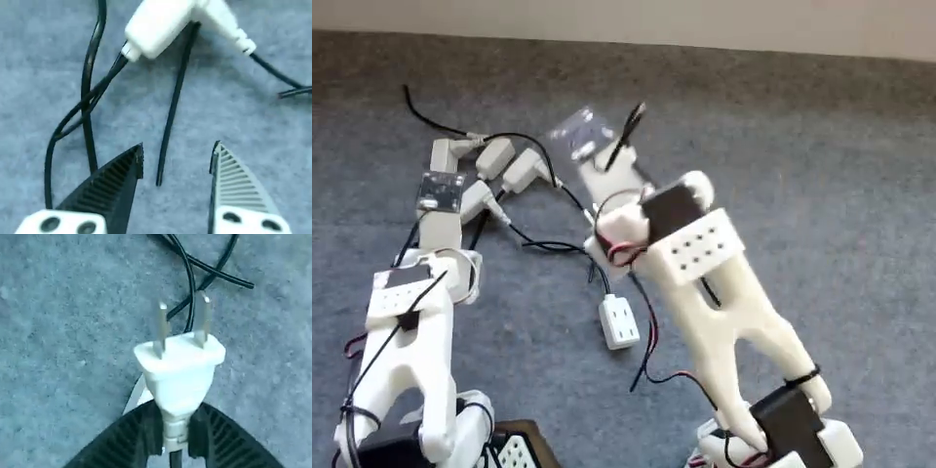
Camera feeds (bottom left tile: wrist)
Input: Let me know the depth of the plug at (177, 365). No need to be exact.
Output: roughly 10 cm
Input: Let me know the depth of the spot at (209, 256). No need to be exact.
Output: roughly 22 cm
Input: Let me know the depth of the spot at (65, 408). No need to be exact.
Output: roughly 24 cm
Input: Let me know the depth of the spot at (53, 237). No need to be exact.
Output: roughly 22 cm
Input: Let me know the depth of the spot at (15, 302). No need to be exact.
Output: roughly 23 cm
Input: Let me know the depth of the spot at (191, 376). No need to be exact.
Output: roughly 11 cm
